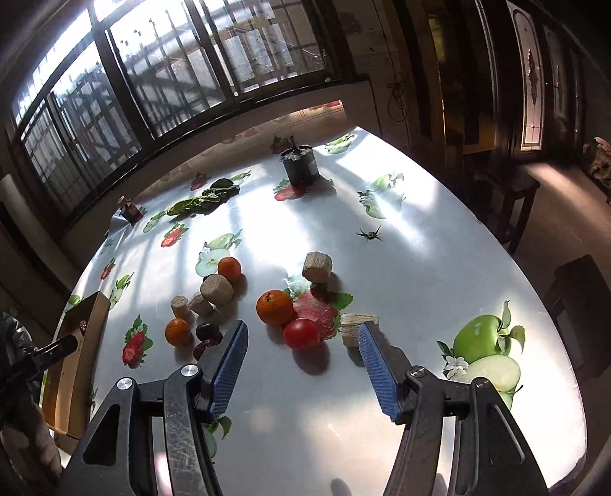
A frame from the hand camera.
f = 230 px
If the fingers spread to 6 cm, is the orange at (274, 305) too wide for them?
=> no
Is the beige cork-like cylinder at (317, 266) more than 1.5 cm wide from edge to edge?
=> yes
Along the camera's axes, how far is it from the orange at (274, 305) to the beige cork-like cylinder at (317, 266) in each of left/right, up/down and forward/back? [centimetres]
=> 4.0 cm to the right, then 3.6 cm up, then 1.4 cm forward
